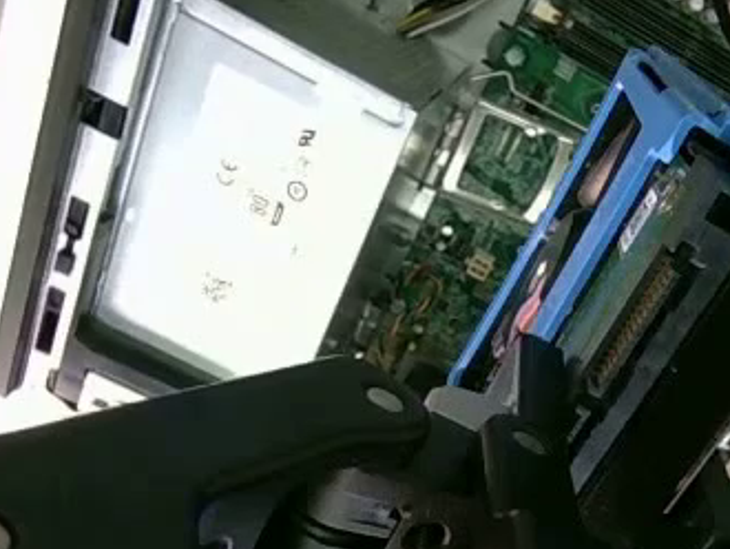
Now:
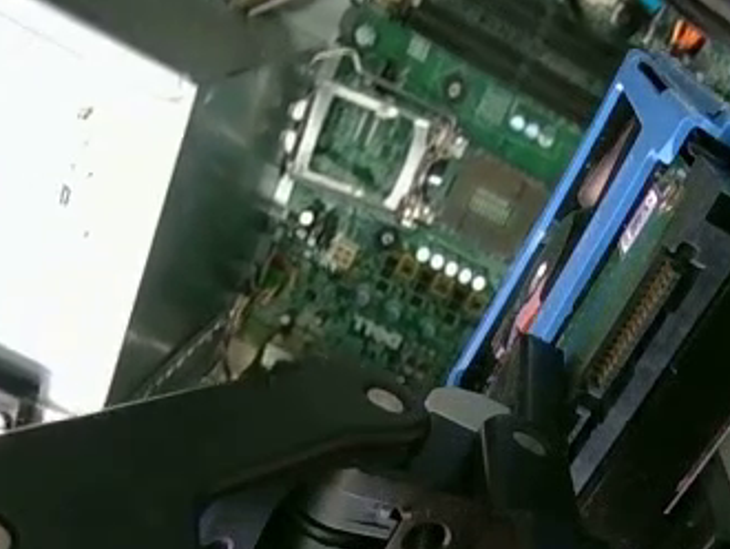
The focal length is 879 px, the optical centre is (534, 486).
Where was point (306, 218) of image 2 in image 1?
[446, 231]
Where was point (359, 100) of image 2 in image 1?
[509, 119]
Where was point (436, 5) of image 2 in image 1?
[587, 28]
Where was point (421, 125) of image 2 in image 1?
[565, 141]
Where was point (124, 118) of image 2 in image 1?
[344, 141]
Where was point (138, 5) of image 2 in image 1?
[335, 32]
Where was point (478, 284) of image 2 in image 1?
hidden
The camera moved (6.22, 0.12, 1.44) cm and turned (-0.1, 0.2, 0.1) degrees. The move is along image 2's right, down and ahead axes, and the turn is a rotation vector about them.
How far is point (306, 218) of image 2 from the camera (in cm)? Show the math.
Same point in image 1: (446, 231)
Lens distortion: small
Corrected for the turn = (446, 231) rotated by (0.1, -0.2, -0.1) degrees = (442, 229)
Disparity in x = 442 - 306 = 136 px
Pixels from centre = 442 - 534 = -92 px
Depth = (focal length × move right - pixels from centre × move ahead) / disparity = (879 × 6.22 - (-92) × 1.44) / 136 = (5467.38 - (-132.48)) / 136 = 5599.86 / 136 = 41.2 cm
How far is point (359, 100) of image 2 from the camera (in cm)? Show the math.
Same point in image 1: (509, 119)
Lens distortion: small
Corrected for the turn = (509, 119) rotated by (0.1, -0.2, -0.1) degrees = (505, 117)
Disparity in x = 505 - 359 = 146 px
Pixels from centre = 505 - 534 = -29 px
Depth = (focal length × move right - pixels from centre × move ahead) / disparity = (879 × 6.22 - (-29) × 1.44) / 146 = (5467.38 - (-41.76)) / 146 = 5509.14 / 146 = 37.7 cm
